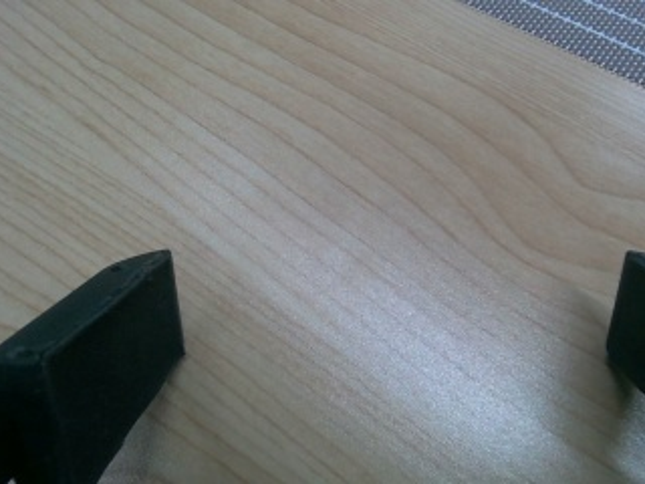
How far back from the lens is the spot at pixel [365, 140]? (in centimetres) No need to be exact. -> 12 centimetres
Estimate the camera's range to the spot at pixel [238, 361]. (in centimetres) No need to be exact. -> 10 centimetres
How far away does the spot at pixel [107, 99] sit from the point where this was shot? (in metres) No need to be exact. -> 0.13 metres
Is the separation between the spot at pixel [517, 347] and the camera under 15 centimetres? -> yep
